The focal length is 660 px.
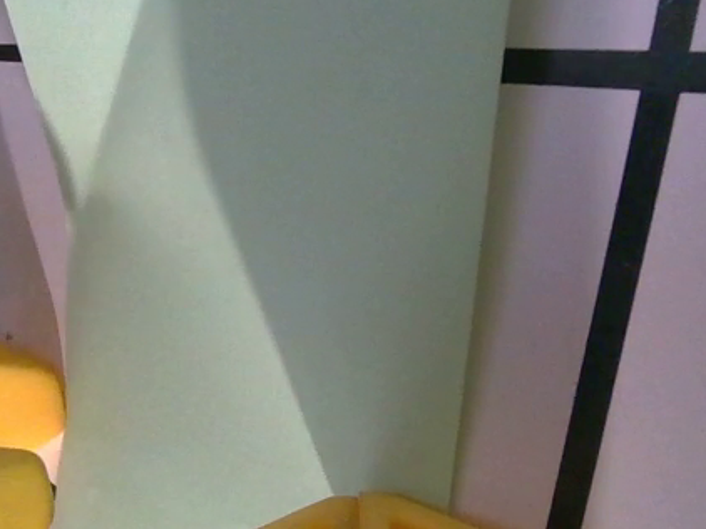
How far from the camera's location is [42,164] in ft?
0.488

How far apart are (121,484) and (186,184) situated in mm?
66

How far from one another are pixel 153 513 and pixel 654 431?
98 mm

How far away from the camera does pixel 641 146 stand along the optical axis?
0.070 meters

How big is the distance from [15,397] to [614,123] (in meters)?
0.132

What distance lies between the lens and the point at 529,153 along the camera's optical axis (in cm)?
7.7

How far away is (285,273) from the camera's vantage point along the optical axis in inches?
4.06

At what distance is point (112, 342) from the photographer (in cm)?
13.4

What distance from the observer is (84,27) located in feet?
0.429

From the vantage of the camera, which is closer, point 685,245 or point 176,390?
point 685,245

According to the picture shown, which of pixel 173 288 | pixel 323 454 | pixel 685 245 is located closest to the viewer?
pixel 685 245

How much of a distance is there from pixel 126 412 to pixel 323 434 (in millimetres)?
54

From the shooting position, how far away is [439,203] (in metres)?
0.085

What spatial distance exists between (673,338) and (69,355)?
0.408 ft

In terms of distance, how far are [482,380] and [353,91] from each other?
1.70 inches

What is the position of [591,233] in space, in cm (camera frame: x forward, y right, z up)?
(7.3, 2.6, 0.3)

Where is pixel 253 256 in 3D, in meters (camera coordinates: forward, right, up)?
(0.107, -0.016, 0.001)

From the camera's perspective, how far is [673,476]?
69 millimetres

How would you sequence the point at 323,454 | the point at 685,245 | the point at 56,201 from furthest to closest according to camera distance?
the point at 56,201
the point at 323,454
the point at 685,245

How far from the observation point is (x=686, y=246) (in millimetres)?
67

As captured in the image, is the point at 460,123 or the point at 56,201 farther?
the point at 56,201

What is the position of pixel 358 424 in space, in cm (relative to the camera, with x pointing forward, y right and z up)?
(9.5, 0.1, -2.3)

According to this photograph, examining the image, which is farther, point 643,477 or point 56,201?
point 56,201
